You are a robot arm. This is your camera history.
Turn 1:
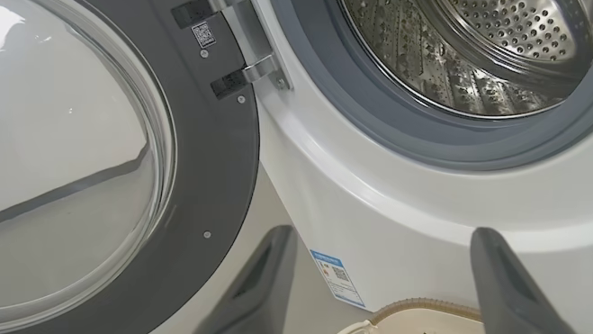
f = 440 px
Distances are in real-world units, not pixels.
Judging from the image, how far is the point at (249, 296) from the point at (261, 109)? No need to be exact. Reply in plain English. As the crow flies, the point at (249, 296) to the point at (261, 109) is 19 inches.
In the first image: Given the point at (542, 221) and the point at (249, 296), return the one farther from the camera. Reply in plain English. Between the point at (542, 221) and the point at (249, 296), the one lying at greater depth is the point at (542, 221).
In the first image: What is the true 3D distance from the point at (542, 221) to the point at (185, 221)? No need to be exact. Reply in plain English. The straight-line distance between the point at (542, 221) and the point at (185, 221) is 14 inches.
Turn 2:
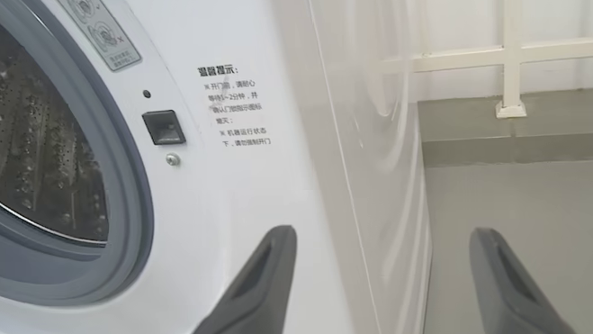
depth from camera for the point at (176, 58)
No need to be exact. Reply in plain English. Relative to the camera, the point at (176, 58) sits at a depth of 10 inches.
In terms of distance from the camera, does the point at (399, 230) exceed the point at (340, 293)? yes
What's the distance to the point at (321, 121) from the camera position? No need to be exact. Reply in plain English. The distance between the lens and the point at (321, 121) is 11 inches.
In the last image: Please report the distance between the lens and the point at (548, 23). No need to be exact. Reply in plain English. From the look of it, the point at (548, 23) is 40 inches from the camera.
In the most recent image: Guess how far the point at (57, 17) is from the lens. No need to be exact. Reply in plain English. Seen from the camera, the point at (57, 17) lies at a depth of 11 inches.
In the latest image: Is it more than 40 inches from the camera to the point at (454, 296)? no
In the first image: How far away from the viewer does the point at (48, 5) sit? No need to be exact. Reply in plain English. In camera coordinates, the point at (48, 5) has a depth of 16 inches.
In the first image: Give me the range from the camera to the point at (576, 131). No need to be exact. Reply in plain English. The point at (576, 131) lies at roughly 12 inches from the camera.
